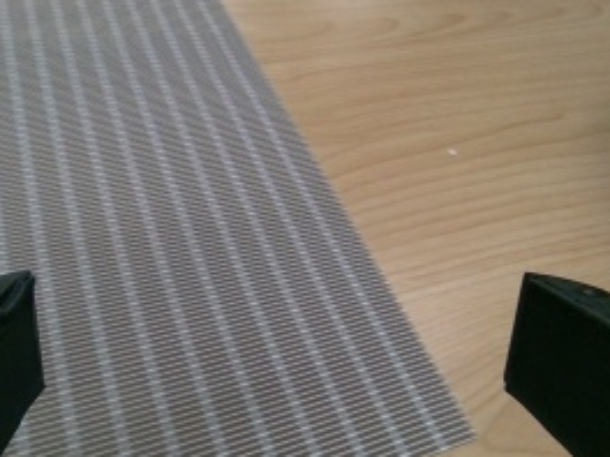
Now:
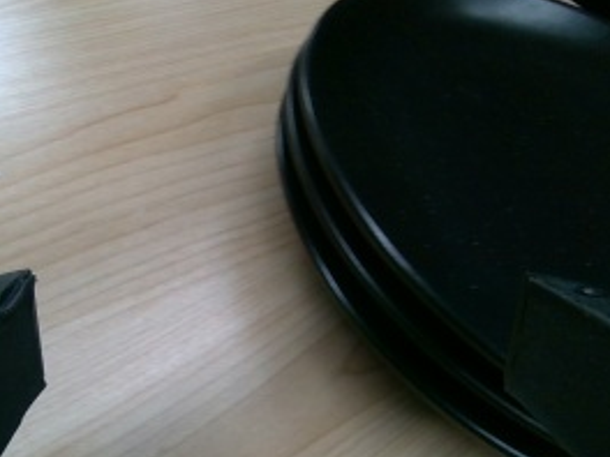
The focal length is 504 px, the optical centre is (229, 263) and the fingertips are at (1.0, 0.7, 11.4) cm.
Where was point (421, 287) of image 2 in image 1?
out of view
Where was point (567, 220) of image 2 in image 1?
out of view
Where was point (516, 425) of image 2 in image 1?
out of view
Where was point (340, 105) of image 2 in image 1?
out of view
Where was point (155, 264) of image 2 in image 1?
[581, 233]
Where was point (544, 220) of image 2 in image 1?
out of view
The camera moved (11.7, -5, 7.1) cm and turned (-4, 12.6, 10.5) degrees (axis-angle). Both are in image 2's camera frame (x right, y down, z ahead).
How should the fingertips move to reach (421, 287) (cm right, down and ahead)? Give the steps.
Same point in image 1: out of view, so can't triangulate
Depth ≈ 11.4 cm
Right of the camera = (x - centre x) × depth / focal length = (421 - 229) × 11.4 / 504 = 4.3 cm
Down from the camera = (y - centre y) × depth / focal length = (287 - 263) × 11.4 / 504 = 0.5 cm
From the fingertips = (right, down, depth) - fingertips = (4.3, 0.5, 11.4) - (1.0, 0.7, 11.4) = (3.3, -0.2, 0.0) cm
Between the fingers? maybe
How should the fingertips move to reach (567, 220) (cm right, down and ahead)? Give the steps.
Same point in image 1: out of view, so can't triangulate
Depth ≈ 18.9 cm
Right of the camera = (x - centre x) × depth / focal length = (567 - 229) × 18.9 / 504 = 12.7 cm
Down from the camera = (y - centre y) × depth / focal length = (220 - 263) × 18.9 / 504 = -1.6 cm
From the fingertips = (right, down, depth) - fingertips = (12.7, -1.6, 18.9) - (1.0, 0.7, 11.4) = (11.7, -2.3, 7.5) cm
Between the fingers? no
